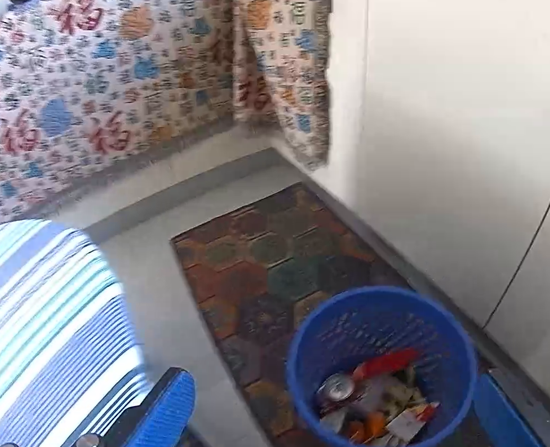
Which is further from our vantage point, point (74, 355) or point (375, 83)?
point (375, 83)

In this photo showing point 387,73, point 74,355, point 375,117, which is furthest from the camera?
point 375,117

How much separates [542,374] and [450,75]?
0.545m

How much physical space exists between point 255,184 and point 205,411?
2.529ft

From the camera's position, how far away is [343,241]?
92.0cm

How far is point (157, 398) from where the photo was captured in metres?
0.086

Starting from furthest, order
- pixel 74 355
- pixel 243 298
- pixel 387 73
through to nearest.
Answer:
pixel 243 298, pixel 387 73, pixel 74 355

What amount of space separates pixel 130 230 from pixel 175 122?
39.4 cm

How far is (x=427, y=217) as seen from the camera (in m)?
0.606

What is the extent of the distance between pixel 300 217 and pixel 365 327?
0.536m

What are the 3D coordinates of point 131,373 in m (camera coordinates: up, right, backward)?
(-0.097, -0.102, -0.201)

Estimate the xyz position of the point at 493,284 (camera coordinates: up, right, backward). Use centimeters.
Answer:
(-9.8, 37.8, -49.3)

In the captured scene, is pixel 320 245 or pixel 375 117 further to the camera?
pixel 320 245

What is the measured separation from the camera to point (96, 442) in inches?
2.50

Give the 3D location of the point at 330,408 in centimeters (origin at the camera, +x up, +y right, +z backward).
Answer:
(-31.4, 8.7, -51.3)

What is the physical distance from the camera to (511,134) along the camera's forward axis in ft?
1.221

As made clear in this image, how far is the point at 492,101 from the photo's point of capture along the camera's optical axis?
379 mm

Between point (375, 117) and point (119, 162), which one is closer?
point (375, 117)

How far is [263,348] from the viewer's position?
2.291 feet

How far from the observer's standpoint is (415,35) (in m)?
0.452

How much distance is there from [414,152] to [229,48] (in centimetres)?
60.9

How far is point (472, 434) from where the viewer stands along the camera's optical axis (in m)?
0.477

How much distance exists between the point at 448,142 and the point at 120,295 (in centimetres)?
50.3
